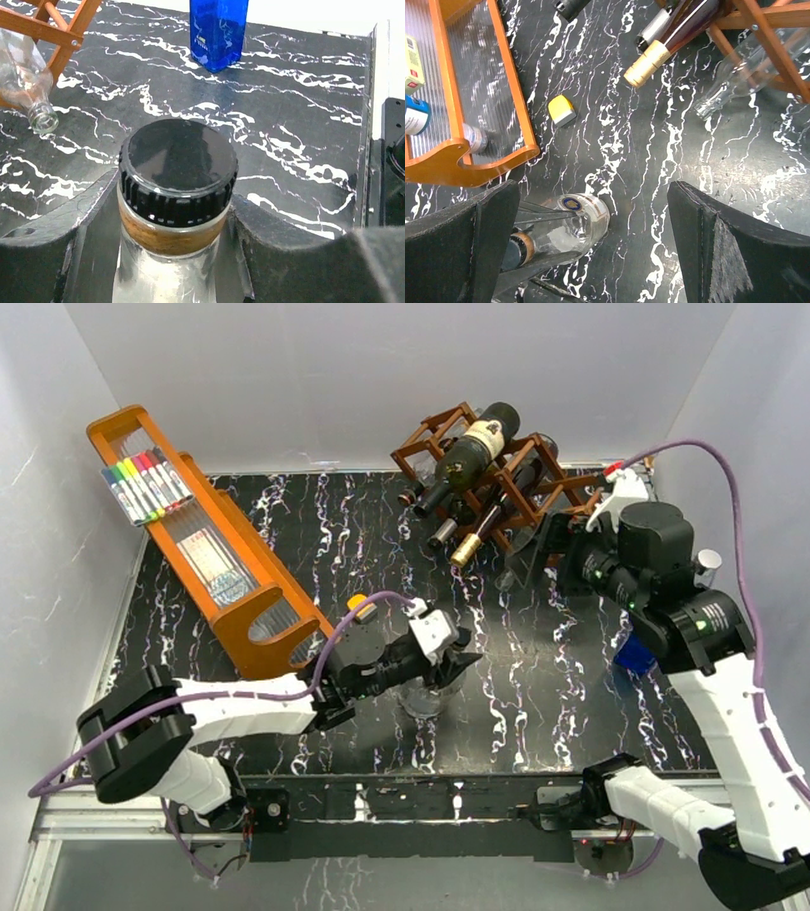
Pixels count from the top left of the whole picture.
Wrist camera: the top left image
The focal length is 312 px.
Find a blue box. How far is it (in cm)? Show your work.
Location: (220, 11)
Opposite edges: (189, 18), (246, 18)
Apparent size = 246 − 189 = 57 px
Actual size ≈ 7.6 cm
Depth = focal length × actual size ÷ apparent size = 312 × 7.6 ÷ 57 = 41.6 cm
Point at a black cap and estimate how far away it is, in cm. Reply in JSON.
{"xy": [178, 171], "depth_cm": 8.8}
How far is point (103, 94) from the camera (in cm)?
45.6
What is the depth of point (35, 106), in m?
0.336
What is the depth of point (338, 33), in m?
0.526
